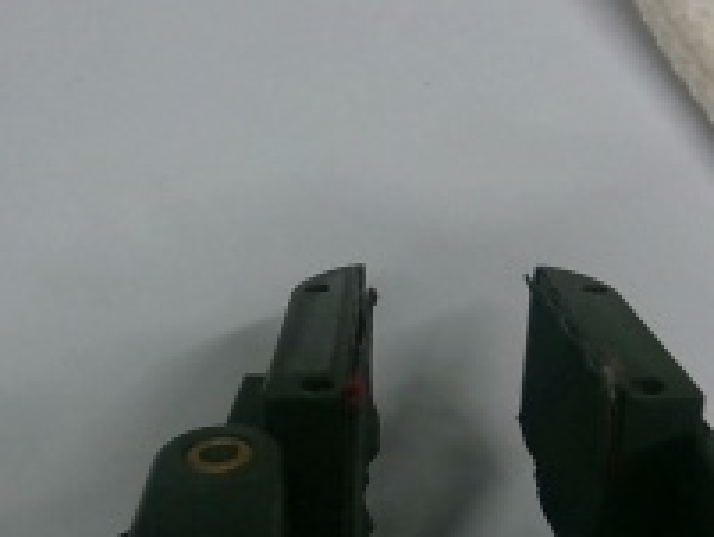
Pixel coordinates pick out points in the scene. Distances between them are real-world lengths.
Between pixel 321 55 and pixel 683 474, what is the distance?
113mm

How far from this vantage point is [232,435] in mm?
71

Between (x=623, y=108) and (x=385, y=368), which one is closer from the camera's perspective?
(x=385, y=368)

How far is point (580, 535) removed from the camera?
0.249 feet

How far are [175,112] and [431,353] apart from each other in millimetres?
68

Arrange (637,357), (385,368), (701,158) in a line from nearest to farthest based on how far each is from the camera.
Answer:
(637,357), (385,368), (701,158)

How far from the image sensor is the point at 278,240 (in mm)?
137

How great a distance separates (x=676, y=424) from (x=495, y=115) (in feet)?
0.303

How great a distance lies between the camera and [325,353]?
7.9 cm

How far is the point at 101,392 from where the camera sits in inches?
4.82

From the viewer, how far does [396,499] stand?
116 mm

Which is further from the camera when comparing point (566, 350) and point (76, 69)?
point (76, 69)

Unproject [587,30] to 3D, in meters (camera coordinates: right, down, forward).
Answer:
(0.048, -0.049, 0.162)

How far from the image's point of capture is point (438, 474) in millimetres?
118

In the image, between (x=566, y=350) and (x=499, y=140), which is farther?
(x=499, y=140)

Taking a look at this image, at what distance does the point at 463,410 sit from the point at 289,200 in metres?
0.049

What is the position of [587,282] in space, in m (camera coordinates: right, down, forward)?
(0.029, 0.002, 0.095)

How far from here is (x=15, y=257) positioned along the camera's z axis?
0.134 meters

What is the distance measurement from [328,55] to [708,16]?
0.077 metres

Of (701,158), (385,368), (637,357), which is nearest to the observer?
(637,357)

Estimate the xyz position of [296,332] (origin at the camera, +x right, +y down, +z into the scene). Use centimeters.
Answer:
(-0.6, 0.7, 8.4)

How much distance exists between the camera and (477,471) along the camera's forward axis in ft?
0.388
